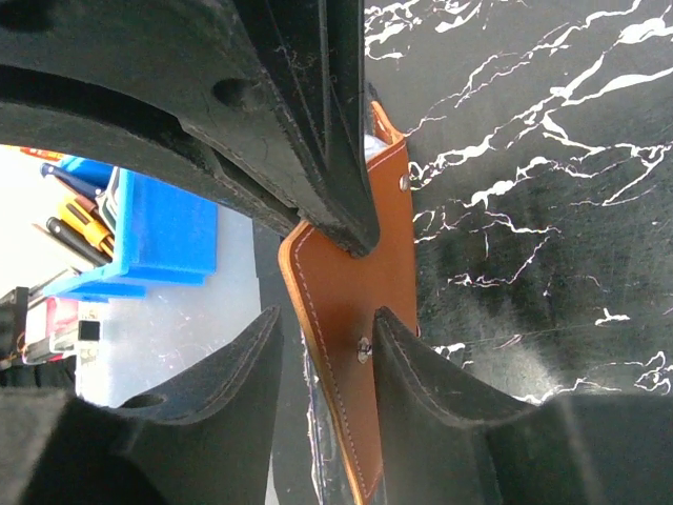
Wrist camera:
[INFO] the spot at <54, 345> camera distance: 74.1 cm
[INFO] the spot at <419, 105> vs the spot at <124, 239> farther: the spot at <124, 239>
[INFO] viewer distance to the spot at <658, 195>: 23.8 cm
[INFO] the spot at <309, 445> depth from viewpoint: 37.1 cm
